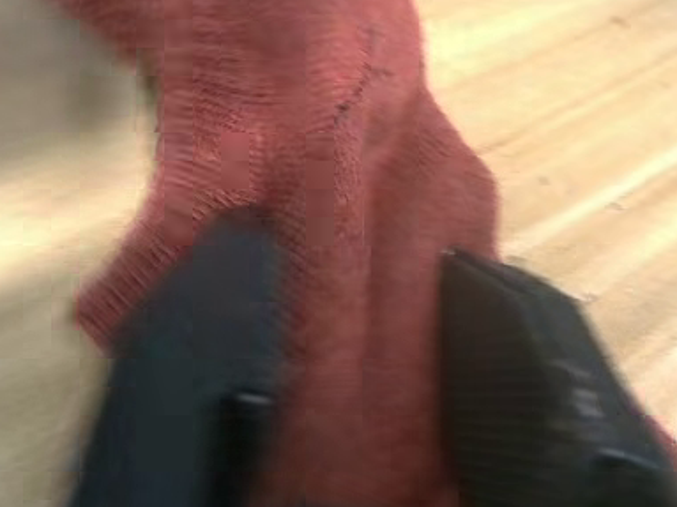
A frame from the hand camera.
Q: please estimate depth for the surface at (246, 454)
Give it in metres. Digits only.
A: 0.068
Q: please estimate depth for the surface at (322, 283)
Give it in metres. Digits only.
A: 0.091
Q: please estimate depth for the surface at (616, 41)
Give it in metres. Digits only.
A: 0.177
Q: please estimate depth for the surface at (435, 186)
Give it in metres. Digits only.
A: 0.107
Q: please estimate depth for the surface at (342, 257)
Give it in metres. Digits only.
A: 0.093
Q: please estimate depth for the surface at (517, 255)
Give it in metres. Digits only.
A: 0.135
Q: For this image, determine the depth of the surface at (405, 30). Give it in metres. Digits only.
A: 0.110
